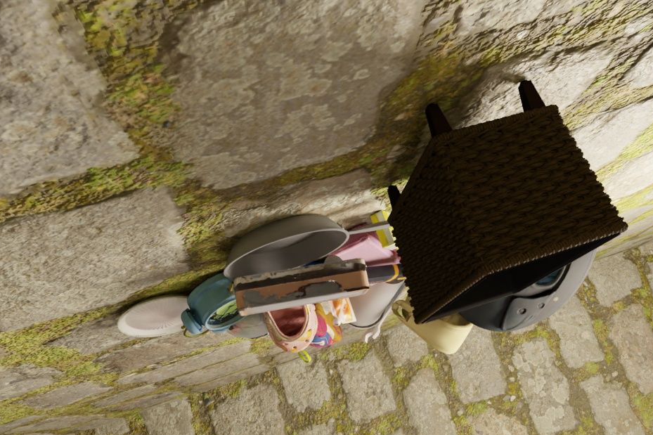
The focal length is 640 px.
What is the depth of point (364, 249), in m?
1.191
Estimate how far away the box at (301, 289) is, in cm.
104.9
